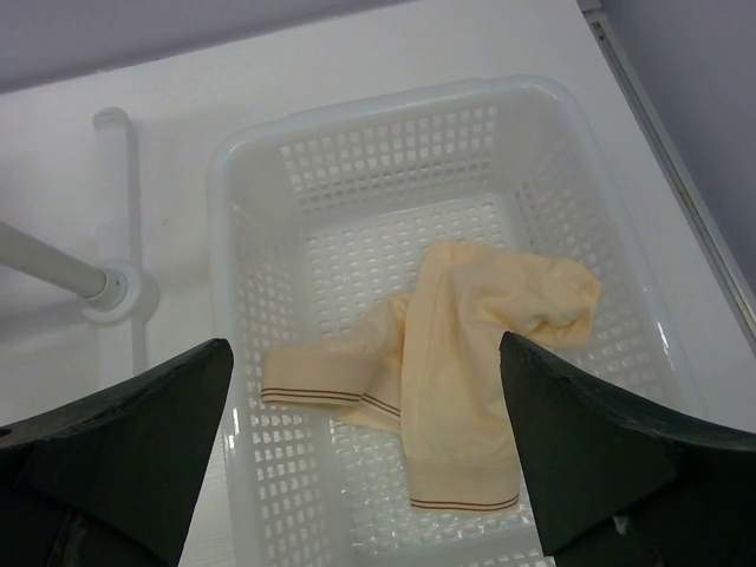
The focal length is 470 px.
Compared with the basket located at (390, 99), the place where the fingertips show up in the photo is lower.
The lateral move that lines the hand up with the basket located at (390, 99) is 1.3 centimetres right.
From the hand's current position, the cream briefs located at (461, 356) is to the right.
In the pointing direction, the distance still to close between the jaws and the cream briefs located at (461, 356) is 9.4 centimetres.
